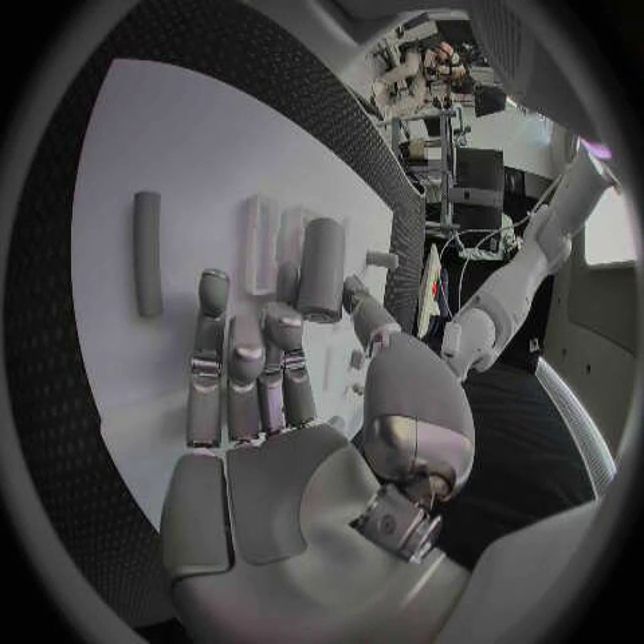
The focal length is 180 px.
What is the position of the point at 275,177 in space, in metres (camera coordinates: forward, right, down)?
(0.119, -0.031, -0.087)

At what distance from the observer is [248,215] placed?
11.0cm

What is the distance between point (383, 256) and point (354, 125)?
0.147 m

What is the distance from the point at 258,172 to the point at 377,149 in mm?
225

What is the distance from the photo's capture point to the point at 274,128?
107 millimetres

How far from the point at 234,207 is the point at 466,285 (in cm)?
225.3

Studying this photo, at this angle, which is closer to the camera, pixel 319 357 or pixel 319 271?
pixel 319 271

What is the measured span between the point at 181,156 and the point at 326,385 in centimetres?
23.0

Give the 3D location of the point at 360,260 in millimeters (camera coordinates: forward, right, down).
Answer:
(221, 55, -61)

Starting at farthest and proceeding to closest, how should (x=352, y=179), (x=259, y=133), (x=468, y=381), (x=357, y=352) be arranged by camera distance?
(x=468, y=381) → (x=357, y=352) → (x=352, y=179) → (x=259, y=133)

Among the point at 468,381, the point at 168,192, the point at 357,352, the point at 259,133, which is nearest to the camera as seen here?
the point at 168,192

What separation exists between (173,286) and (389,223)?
1.045 ft

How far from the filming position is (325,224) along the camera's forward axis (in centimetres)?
12.1

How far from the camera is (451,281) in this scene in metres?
1.646

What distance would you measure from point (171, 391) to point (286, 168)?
0.510 feet

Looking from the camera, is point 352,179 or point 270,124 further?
point 352,179

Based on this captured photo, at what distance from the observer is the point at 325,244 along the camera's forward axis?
12.0cm

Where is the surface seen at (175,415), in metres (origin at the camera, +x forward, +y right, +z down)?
(0.095, -0.098, 0.052)

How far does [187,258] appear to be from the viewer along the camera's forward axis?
0.088 metres

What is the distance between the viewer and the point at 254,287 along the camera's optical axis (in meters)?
0.116

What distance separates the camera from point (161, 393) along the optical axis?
0.286 ft

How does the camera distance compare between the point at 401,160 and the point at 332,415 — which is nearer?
the point at 332,415

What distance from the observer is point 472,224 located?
0.804 metres
